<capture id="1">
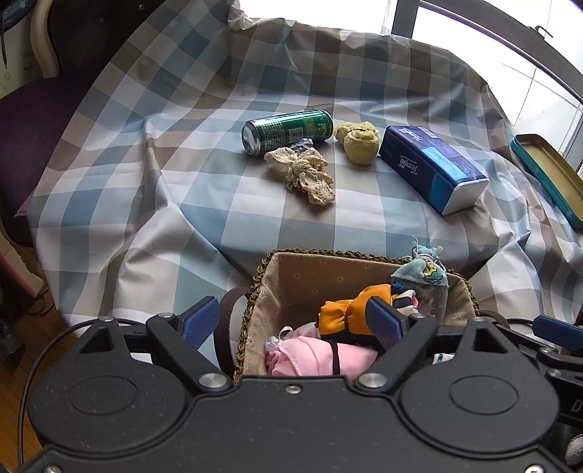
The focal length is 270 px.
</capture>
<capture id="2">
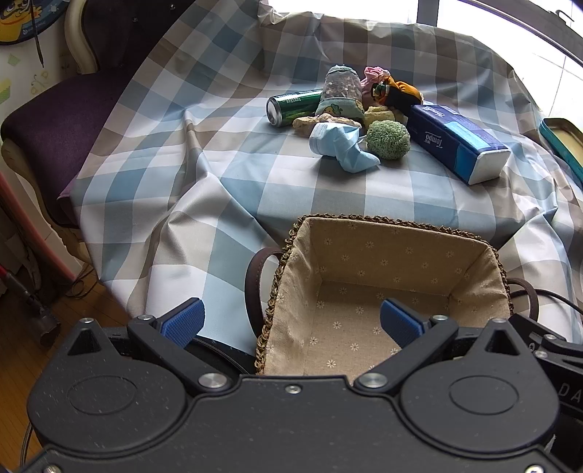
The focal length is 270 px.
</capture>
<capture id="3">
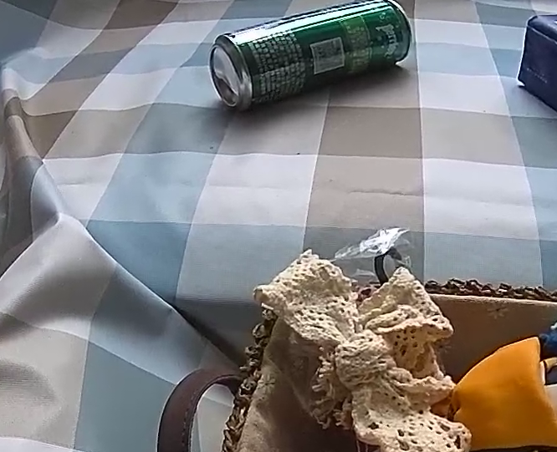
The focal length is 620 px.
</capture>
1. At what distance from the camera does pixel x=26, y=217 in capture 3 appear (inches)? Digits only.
13.0
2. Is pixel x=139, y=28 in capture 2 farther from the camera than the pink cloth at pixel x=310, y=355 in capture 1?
yes
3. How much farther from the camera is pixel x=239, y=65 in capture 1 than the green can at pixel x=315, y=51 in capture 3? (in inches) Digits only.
5.8
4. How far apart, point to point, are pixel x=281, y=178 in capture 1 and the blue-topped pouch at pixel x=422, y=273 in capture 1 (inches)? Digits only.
8.8
